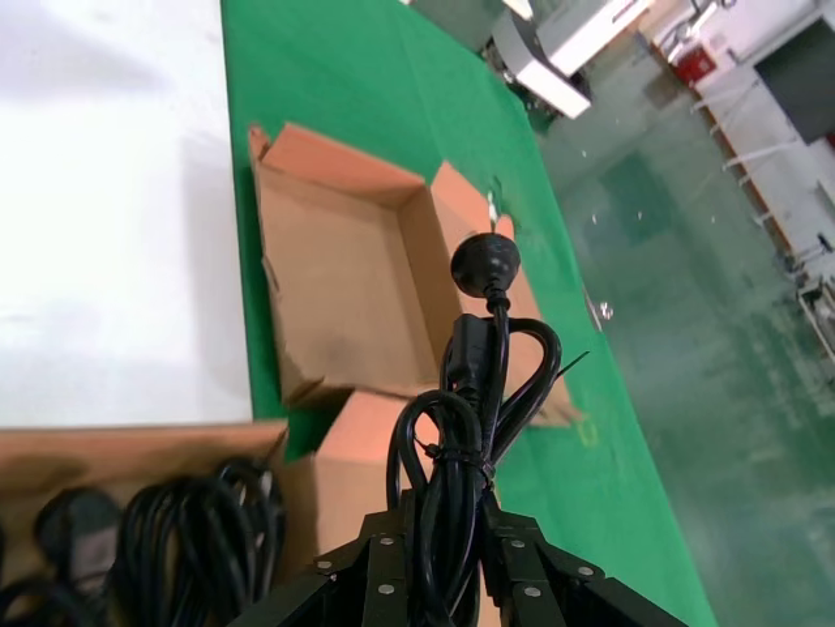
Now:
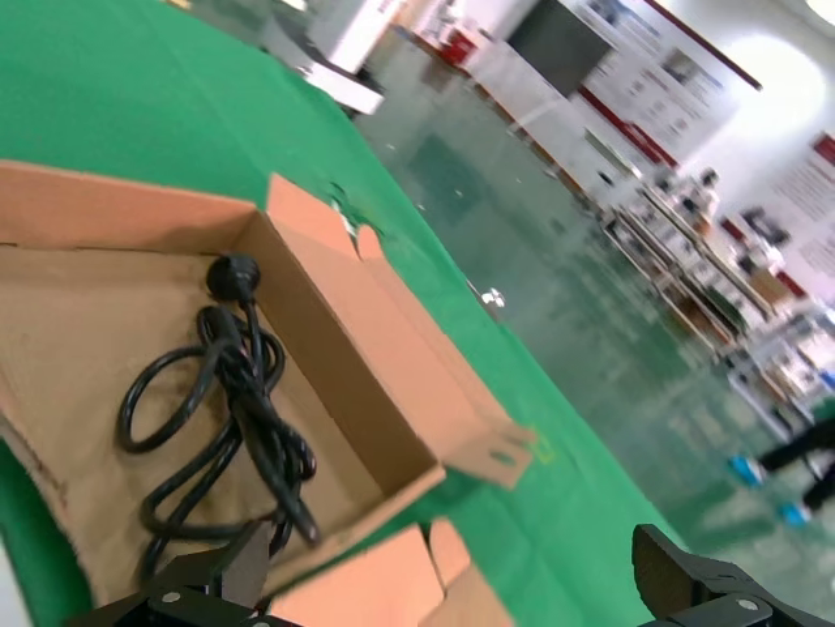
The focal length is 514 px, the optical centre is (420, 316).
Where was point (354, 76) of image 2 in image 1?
[568, 79]
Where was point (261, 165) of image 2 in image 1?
[442, 152]
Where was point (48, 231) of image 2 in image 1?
[301, 168]
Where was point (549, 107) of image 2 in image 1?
[781, 149]
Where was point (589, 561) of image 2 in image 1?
[587, 521]
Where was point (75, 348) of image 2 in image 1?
[296, 238]
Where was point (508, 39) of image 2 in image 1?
[756, 65]
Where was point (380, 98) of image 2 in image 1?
[588, 105]
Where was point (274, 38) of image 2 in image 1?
[504, 30]
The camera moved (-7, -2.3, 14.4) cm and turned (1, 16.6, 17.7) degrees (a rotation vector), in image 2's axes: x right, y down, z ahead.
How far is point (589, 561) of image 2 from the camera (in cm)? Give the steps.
Same point in image 1: (587, 521)
Lens distortion: small
Corrected for the turn = (587, 521) rotated by (-1, -16.6, -17.7) degrees = (487, 483)
Shift in x = 487 - 589 = -102 px
Pixels from centre = 487 - 420 = 67 px
Depth = (focal length · move right - pixels from centre · move ahead) / shift = (514 · (-7) - 67 · 14.4) / (-102) = (-3598 - 964.8) / (-102) = -4562.8 / (-102) = 44.7 cm
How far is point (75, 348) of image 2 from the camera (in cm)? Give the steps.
Same point in image 1: (296, 238)
Lens distortion: small
Corrected for the turn = (296, 238) rotated by (-1, -16.6, -17.7) degrees = (104, 309)
Shift in y = 309 - 348 = -39 px
Pixels from centre = 309 - 316 = -7 px
Depth = (focal length · move down - pixels from centre · move ahead) / shift = (514 · (-2.3) - (-7) · 14.4) / (-39) = (-1182.2 - (-100.8)) / (-39) = -1081.4 / (-39) = 27.7 cm
